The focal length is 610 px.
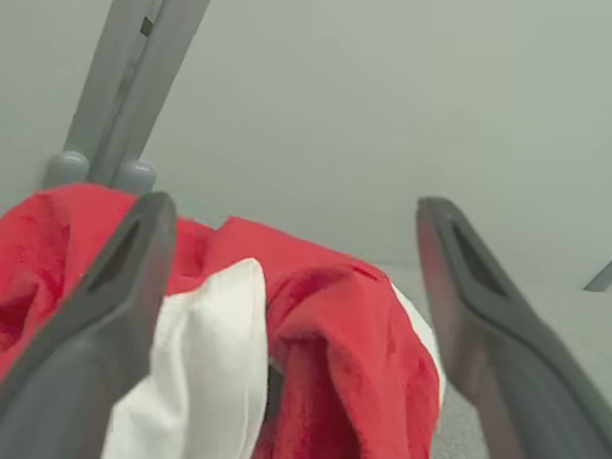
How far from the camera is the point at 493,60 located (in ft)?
2.379

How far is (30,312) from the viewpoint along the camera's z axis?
0.777ft

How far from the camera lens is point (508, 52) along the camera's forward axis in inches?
28.53

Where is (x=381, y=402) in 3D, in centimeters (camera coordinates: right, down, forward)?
(2.0, 4.7, 17.5)

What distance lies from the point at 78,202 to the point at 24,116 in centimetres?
35.4

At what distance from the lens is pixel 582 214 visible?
3.403ft

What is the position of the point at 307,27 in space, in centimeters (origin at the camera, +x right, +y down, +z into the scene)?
(0.3, -20.6, 60.9)

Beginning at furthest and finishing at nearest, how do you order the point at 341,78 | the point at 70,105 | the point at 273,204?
the point at 273,204 > the point at 341,78 > the point at 70,105

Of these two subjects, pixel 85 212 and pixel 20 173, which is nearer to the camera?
pixel 85 212

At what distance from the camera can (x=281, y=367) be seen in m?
0.198

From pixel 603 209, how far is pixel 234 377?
3.306 feet

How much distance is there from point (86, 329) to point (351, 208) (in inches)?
29.34

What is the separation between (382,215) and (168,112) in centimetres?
35.7

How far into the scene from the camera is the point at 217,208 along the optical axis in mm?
733

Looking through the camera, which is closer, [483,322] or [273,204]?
[483,322]

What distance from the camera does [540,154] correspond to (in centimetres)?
88.5

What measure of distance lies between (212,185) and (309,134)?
0.128 meters

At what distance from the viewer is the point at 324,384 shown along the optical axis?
189 mm

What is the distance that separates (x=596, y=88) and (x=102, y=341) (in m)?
0.879

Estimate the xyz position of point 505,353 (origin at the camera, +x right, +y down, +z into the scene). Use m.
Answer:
(0.025, 0.015, 0.079)

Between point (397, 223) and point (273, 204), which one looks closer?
point (273, 204)

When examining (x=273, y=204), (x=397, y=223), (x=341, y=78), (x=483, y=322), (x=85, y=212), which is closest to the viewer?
(x=483, y=322)

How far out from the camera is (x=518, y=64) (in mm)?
745
